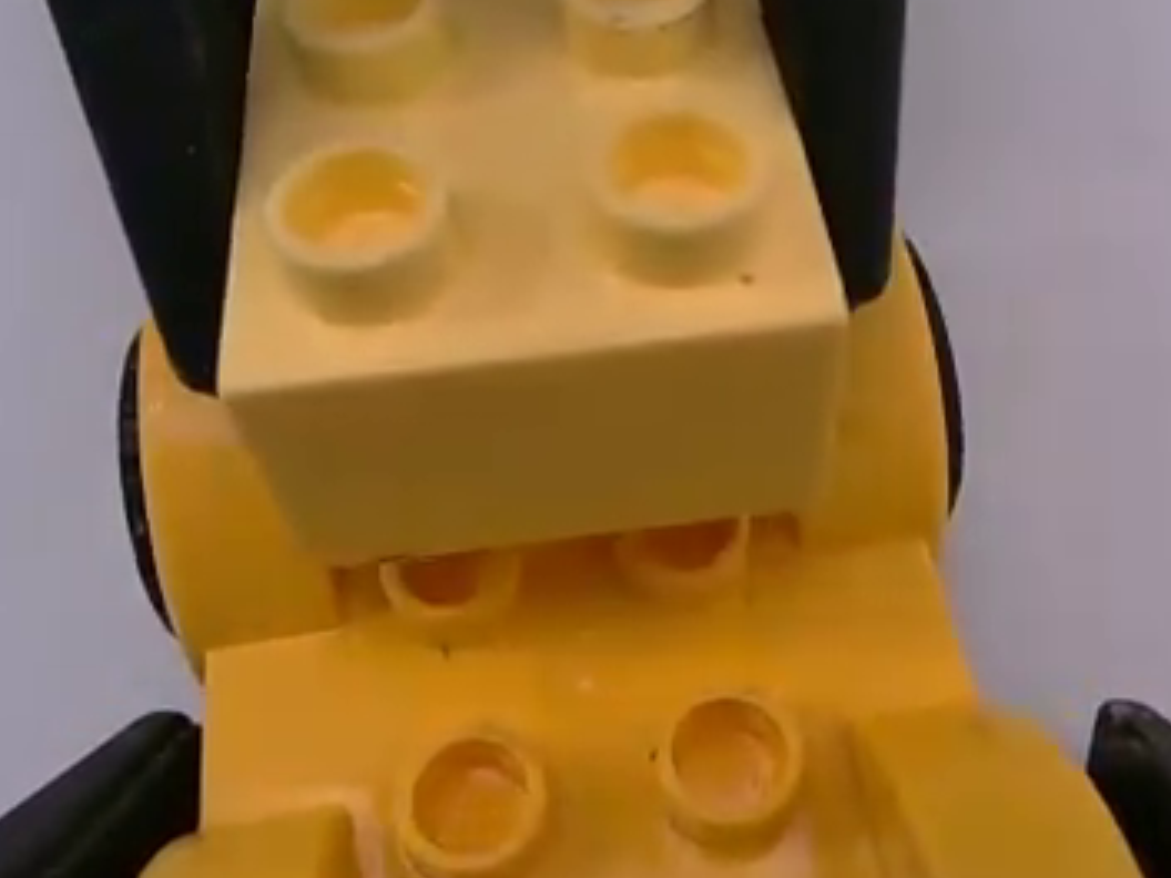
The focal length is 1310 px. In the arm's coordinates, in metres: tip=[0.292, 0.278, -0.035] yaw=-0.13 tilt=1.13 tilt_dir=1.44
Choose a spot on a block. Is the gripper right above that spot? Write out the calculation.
Block: pixel (530, 217)
Where the gripper would land: (645, 786)
Error right in the image ≈ -0.006 m
Error up in the image ≈ 0.017 m
Image right, in the arm's axes = (cos(yaw), sin(yaw)) = (cos(-0.13), sin(-0.13)) = (0.992, -0.130)
Image up, in the arm's axes = (-sin(yaw), cos(yaw)) = (0.130, 0.992)
Move = error right · image right + error up · image up = -0.006 · (0.992, -0.130) + 0.017 · (0.130, 0.992) = (-0.004, 0.018) m
Target = tip + move = (0.292, 0.278) + (-0.004, 0.018) = (0.288, 0.296) m
Distance to move = √((-0.004)² + 0.018²) = 0.018 m
Lined up (within 0.02 m)? 0.018 < 0.02, so yes
